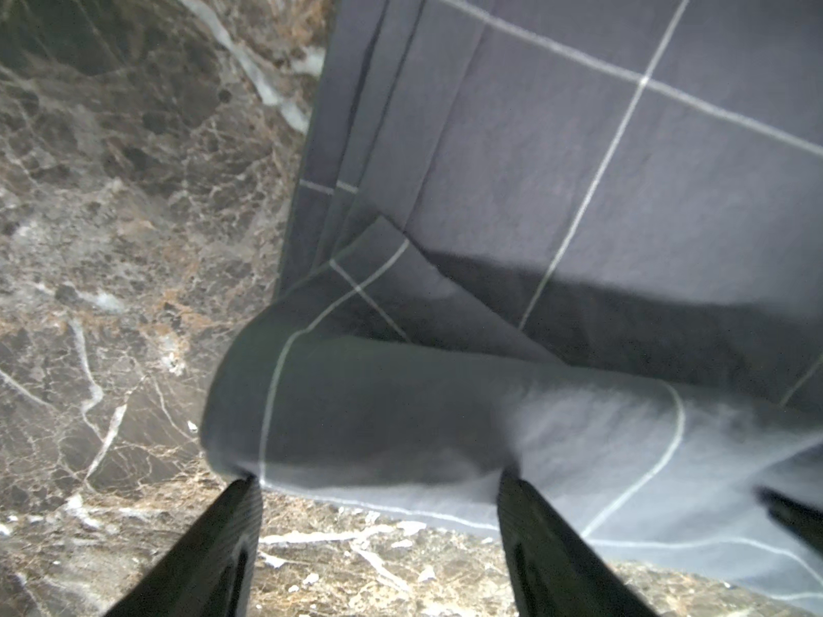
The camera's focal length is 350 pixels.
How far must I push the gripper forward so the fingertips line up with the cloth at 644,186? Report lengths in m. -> 0.030 m
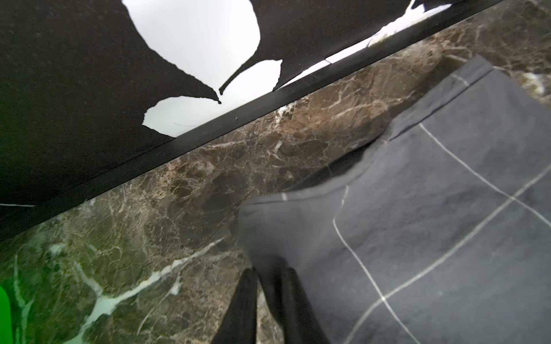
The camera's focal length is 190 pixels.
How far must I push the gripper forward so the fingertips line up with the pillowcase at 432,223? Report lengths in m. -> 0.023 m
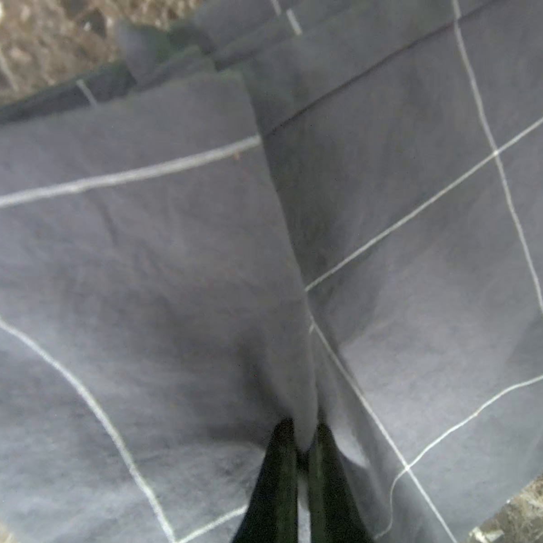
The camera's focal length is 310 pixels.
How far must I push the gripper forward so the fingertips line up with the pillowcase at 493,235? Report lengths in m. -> 0.043 m
